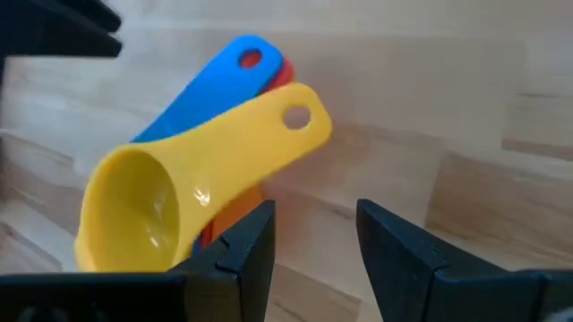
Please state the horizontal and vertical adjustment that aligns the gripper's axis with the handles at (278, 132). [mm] left 16 mm, up 27 mm
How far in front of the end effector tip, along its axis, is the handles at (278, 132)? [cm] 1.4 cm
